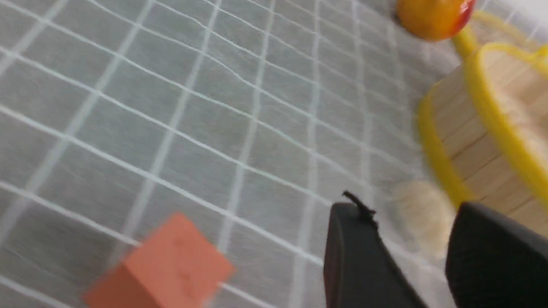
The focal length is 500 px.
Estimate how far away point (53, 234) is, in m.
0.21
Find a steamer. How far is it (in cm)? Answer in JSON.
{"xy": [479, 129], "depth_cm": 38.4}
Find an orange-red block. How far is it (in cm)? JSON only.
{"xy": [163, 271], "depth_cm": 18.8}
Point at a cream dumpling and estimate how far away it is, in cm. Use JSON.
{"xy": [422, 216], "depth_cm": 33.6}
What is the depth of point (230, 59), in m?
0.37
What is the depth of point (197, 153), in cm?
28.8
